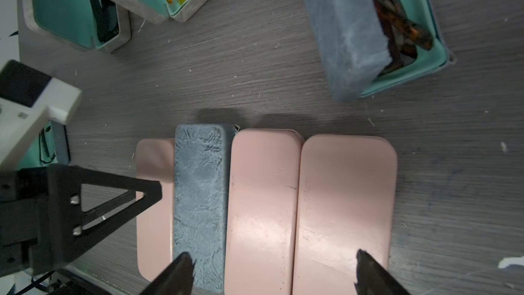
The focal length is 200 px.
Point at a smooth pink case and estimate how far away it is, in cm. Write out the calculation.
Location: (347, 165)
Opposite edges: (296, 228), (391, 234)
Apparent size = √((391 − 296)² + (234 − 228)²) = 95 px
Real size ≈ 6.7 cm
Depth = focal length × real size / apparent size = 200 × 6.7 / 95 = 14.1 cm
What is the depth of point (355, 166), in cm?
14.5
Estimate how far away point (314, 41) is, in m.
0.184
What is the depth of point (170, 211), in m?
0.217
